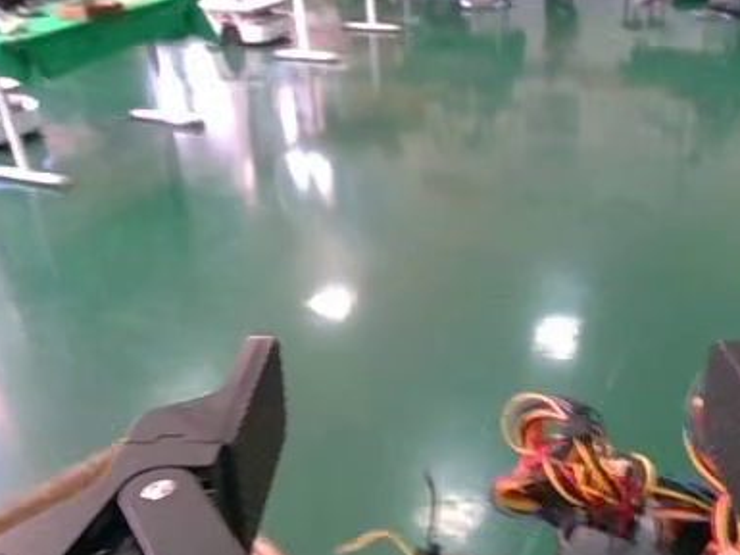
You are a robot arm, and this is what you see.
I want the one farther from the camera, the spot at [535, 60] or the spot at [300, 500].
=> The spot at [535, 60].
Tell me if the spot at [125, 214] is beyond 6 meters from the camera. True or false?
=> False.
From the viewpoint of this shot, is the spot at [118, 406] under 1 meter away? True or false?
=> False.
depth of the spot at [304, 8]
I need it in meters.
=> ~7.22 meters.
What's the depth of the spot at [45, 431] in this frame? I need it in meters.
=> ~2.50 meters.
